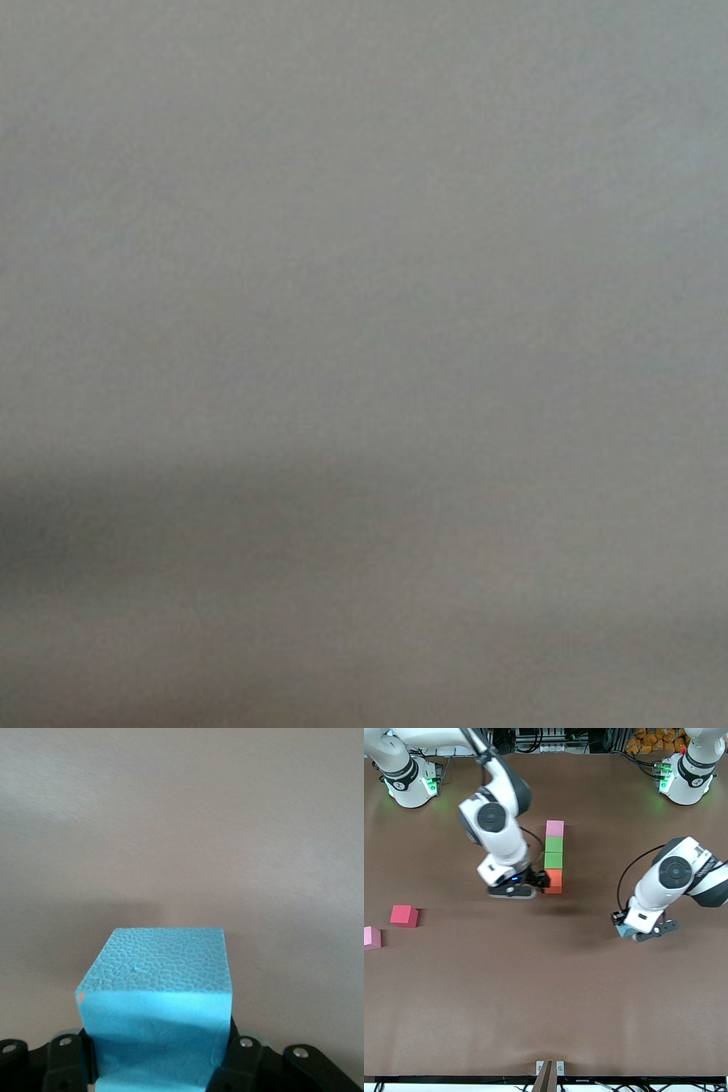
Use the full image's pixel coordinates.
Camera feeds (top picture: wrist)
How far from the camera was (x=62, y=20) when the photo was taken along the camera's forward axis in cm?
27.6

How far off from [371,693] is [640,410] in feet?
0.326

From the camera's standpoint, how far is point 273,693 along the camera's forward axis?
279 mm

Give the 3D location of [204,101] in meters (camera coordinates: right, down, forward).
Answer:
(-0.041, -0.067, 0.274)

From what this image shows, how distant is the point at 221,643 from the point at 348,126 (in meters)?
0.137

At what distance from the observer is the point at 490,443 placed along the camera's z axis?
270 millimetres

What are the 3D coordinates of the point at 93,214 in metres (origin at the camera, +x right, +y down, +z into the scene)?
(-0.070, -0.039, 0.277)

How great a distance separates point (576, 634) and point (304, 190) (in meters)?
0.131

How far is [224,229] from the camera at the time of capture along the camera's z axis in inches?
10.81

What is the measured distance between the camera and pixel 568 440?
267mm

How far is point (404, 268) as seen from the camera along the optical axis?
0.270 meters

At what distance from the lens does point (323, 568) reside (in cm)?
27.6

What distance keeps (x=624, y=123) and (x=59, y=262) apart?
0.479ft

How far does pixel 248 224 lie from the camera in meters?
0.274

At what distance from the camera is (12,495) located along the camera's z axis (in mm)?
283

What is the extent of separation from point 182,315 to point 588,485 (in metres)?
0.111

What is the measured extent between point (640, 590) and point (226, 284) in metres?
0.129

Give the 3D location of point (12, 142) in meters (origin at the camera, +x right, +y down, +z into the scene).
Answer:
(-0.092, -0.058, 0.278)
